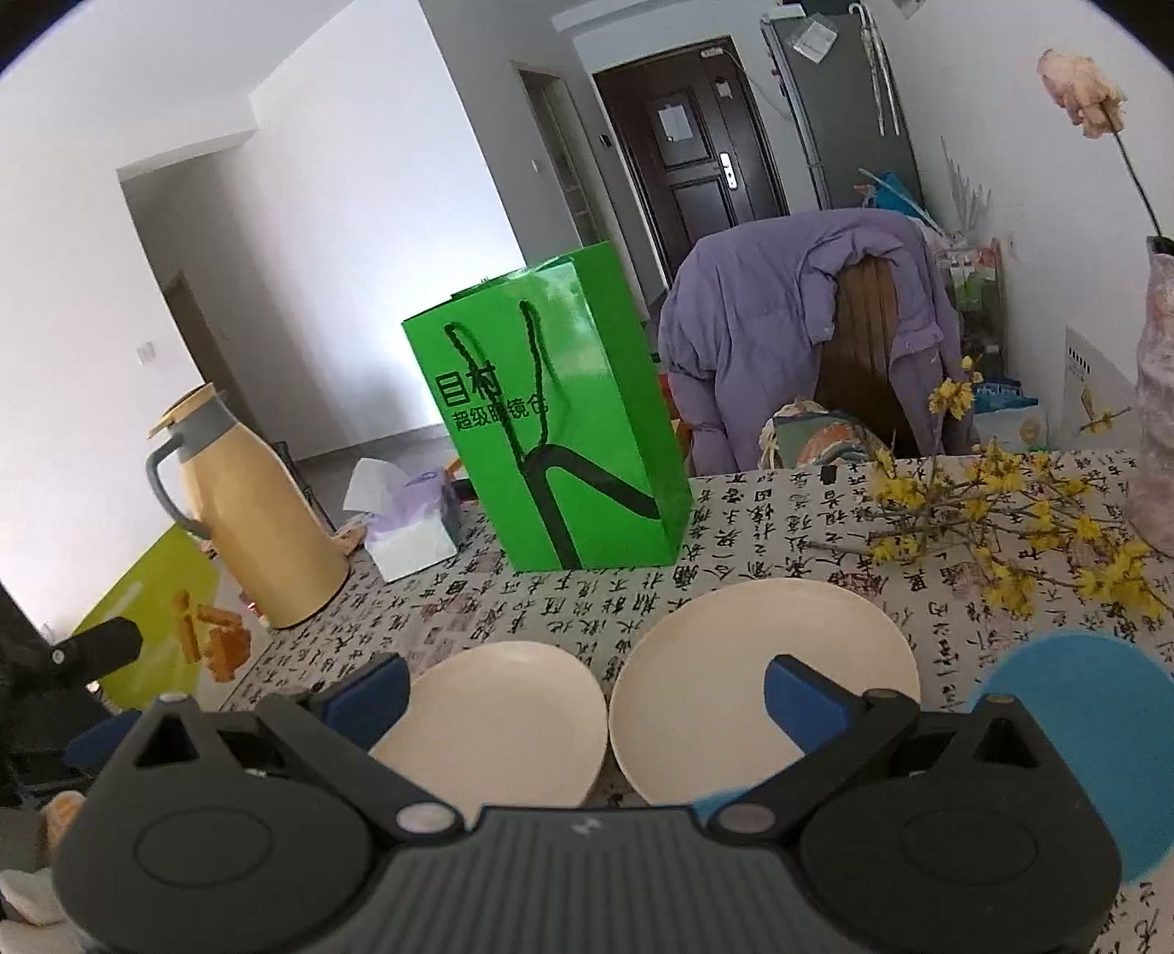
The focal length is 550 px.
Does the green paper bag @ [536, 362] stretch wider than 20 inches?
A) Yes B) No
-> B)
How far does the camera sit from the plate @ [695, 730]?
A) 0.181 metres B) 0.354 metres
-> B)
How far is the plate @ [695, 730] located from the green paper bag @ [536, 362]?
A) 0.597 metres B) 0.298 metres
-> B)
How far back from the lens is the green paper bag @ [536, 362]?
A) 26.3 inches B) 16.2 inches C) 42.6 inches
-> B)
